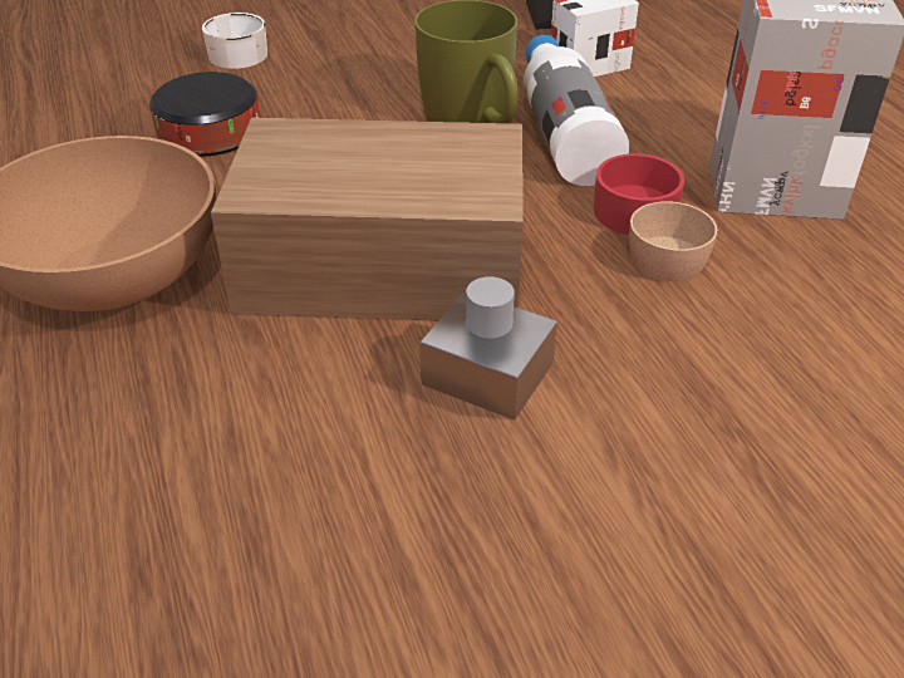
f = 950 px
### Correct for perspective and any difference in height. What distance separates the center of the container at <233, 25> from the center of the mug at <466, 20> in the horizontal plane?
24 cm.

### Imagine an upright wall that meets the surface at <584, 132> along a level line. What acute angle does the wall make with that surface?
0°.

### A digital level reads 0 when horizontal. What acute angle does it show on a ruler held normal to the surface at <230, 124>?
1°.

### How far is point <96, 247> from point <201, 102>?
16 cm.

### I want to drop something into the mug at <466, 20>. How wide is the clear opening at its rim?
8 cm.

